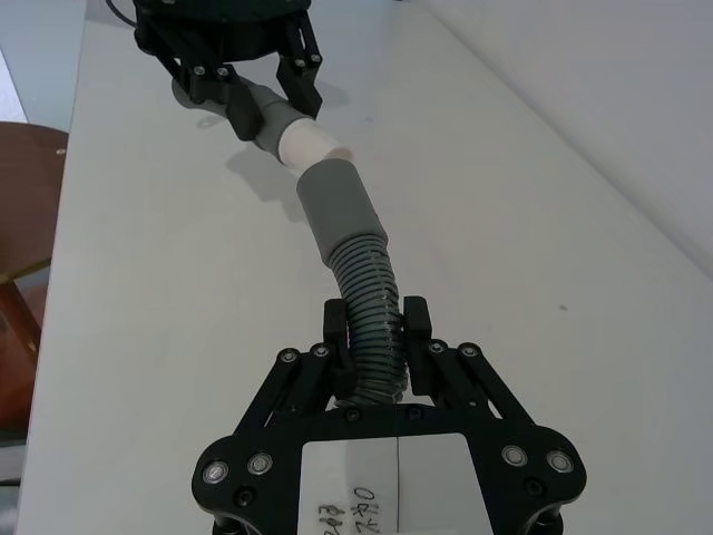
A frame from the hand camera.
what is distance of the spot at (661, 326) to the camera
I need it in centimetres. roughly 28.9 centimetres
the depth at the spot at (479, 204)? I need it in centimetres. roughly 35.4 centimetres
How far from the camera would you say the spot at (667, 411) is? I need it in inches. roughly 9.8 inches
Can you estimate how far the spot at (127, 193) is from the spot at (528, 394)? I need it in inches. roughly 12.4 inches
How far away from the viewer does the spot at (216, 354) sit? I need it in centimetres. roughly 25.2 centimetres
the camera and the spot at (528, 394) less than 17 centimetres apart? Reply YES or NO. NO
